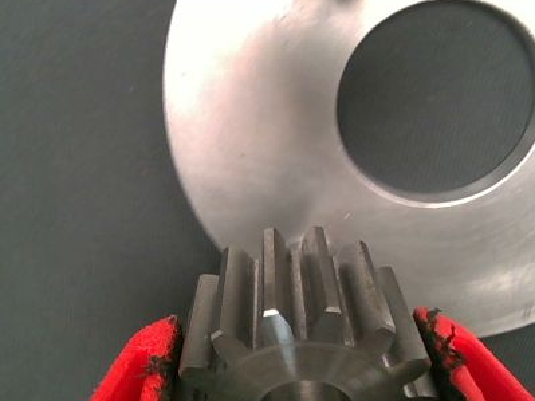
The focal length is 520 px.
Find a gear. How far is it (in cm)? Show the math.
Location: (305, 366)
Endpoints: (183, 351), (430, 379)
Size in the image = √((430 − 183)² + (379 − 351)²) = 249 px
Real size ≈ 3.9 cm
Distance from the camera = focal length × real size ÷ size in the image = 520 × 3.9 ÷ 249 = 8.1 cm
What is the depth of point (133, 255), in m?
0.16
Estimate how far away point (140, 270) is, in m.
0.16
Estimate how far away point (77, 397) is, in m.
0.18
